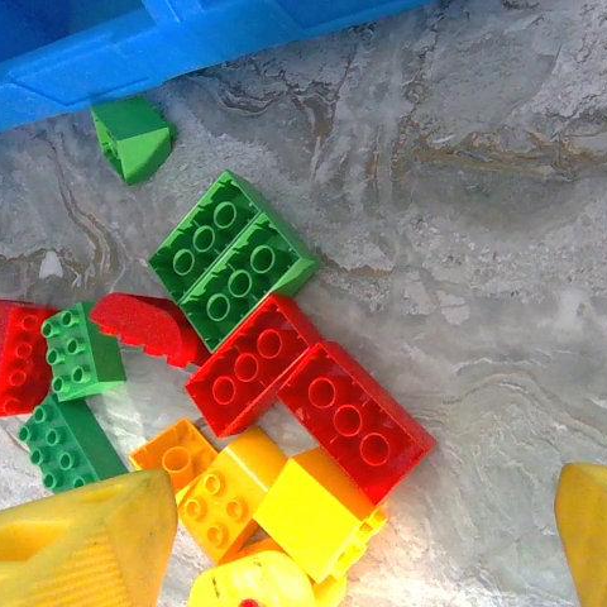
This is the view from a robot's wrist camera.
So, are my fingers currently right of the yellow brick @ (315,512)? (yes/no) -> Yes
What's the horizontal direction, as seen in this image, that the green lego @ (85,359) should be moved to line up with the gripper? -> Right
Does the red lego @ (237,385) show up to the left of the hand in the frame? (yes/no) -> Yes
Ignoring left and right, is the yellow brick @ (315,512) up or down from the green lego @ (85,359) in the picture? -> Down
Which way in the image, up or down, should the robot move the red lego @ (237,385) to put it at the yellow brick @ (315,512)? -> Down
